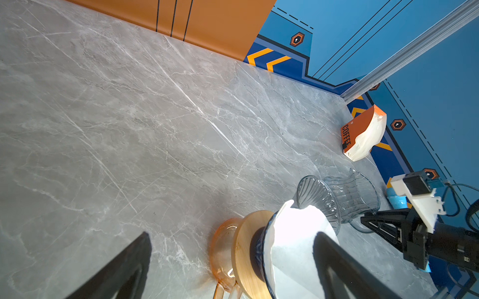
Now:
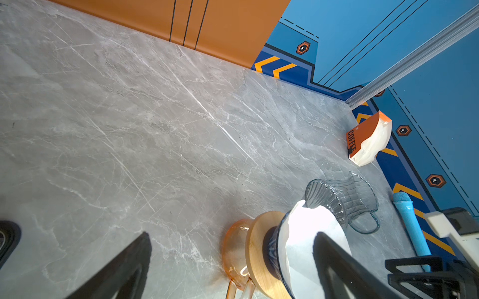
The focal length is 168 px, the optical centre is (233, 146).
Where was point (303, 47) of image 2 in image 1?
[297, 38]
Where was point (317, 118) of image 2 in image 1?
[311, 112]
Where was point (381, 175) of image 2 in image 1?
[376, 170]
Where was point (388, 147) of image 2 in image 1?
[383, 142]
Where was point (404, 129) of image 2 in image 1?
[399, 123]
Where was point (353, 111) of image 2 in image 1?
[348, 105]
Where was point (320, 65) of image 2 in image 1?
[314, 58]
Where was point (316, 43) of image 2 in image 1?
[310, 34]
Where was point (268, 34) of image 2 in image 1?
[260, 24]
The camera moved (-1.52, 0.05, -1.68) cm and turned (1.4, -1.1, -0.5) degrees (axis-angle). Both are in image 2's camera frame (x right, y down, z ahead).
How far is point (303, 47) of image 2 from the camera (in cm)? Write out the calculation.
Match in image 1: (297, 38)
Lens distortion: small, but non-square pixels can throw off triangulation
Depth ≈ 56.8 cm
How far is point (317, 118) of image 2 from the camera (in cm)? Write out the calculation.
Match in image 1: (311, 112)
Lens distortion: small
Corrected for the turn = (311, 112) rotated by (-1.4, 1.1, 0.5) degrees = (315, 117)
Shift in x = 315 − 317 = -2 px, too small to triangulate
Depth ≈ 62.8 cm
